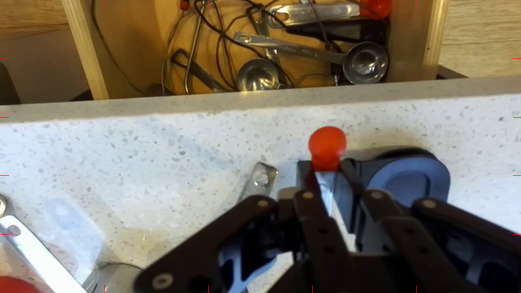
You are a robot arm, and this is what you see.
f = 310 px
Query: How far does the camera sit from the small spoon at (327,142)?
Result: 15 cm
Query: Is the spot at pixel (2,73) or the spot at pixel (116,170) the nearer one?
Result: the spot at pixel (116,170)
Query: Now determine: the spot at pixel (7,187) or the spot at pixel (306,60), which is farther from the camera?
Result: the spot at pixel (306,60)
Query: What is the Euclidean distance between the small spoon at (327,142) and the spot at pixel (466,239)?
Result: 7 cm
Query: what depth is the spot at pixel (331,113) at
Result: 18 cm
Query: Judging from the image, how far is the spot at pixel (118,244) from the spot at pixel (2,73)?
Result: 16 cm
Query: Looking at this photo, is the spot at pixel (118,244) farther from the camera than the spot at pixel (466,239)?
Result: yes
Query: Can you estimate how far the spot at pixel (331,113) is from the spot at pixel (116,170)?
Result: 14 cm
